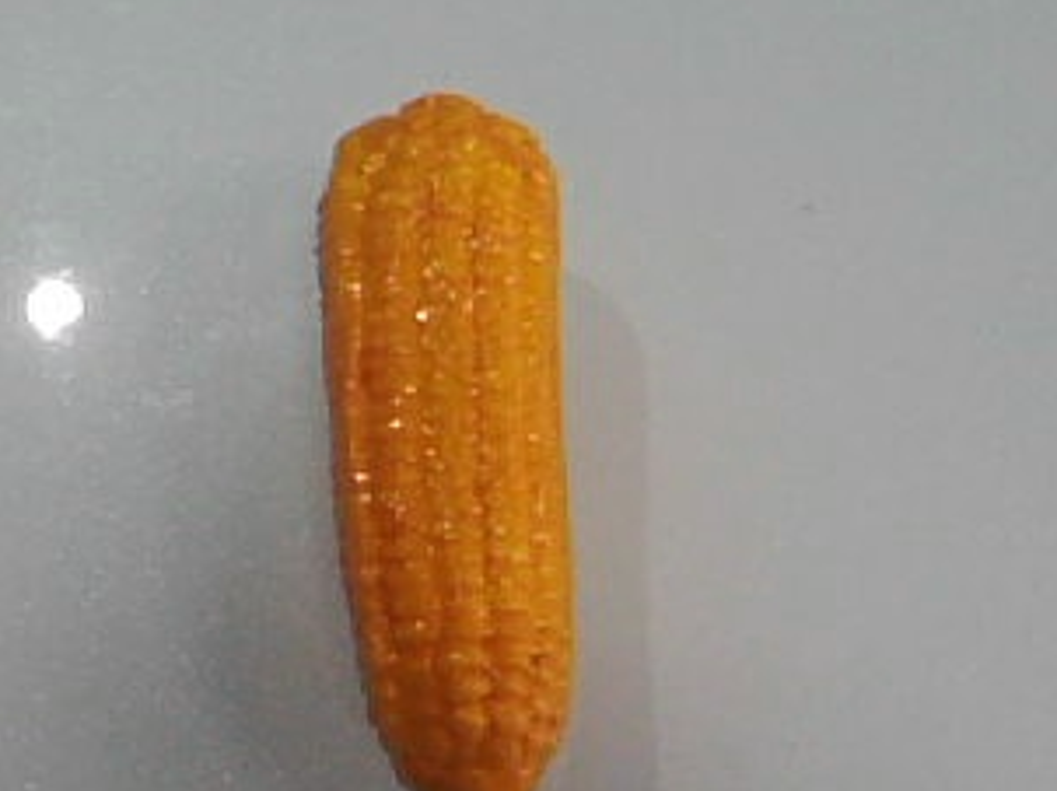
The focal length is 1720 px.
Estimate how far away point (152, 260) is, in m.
0.361
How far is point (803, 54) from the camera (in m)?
0.360
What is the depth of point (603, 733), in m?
0.314
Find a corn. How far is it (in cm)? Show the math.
Position in the image: (439, 215)
Edges: (337, 473), (561, 464)
Size in pixels = √((561 - 337)² + (473 - 464)²) = 224 px
True size ≈ 3.9 cm
Distance = focal length × true size / size in pixels = 1720 × 3.9 / 224 = 29.9 cm
